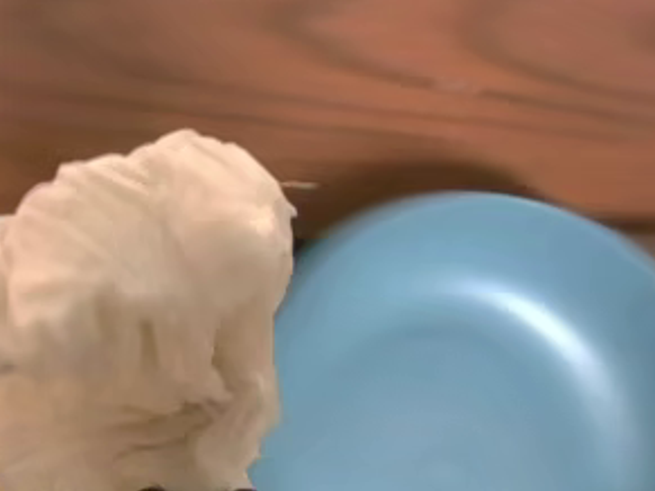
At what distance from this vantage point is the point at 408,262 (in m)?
0.299

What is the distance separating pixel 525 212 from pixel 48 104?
18.9 cm

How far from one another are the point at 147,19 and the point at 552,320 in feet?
0.688

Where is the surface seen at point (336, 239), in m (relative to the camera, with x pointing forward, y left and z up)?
(0.277, -0.002, 0.002)

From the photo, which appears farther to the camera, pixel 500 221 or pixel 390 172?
pixel 390 172

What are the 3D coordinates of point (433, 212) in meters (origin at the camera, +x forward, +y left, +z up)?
(0.279, -0.037, 0.012)

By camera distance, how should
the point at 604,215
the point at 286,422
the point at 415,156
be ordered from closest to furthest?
the point at 286,422
the point at 415,156
the point at 604,215

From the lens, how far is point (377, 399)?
0.297 m

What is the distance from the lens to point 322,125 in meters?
0.325

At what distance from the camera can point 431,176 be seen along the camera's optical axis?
336 millimetres

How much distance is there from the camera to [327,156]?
321 mm

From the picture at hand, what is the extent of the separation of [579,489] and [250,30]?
233 millimetres

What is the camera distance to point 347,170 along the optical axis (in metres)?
0.323

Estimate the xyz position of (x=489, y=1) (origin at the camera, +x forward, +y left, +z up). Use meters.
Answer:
(0.372, -0.075, 0.116)

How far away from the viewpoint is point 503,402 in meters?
0.314

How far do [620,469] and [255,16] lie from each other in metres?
0.239

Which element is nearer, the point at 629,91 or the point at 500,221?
the point at 500,221

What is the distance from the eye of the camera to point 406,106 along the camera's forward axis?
0.341 m

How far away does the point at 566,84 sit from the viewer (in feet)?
1.225

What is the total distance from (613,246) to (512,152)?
77mm

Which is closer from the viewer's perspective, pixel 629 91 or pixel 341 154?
pixel 341 154

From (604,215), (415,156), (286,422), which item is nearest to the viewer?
(286,422)

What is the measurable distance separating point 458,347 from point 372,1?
162 millimetres
